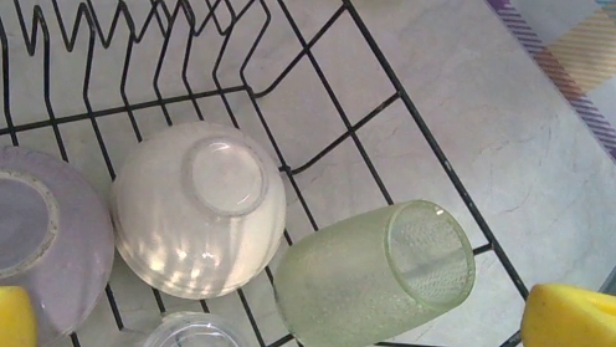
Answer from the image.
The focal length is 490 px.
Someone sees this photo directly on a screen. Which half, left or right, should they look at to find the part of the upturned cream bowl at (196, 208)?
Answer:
left
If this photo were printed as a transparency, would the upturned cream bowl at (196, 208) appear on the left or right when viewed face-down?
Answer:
right
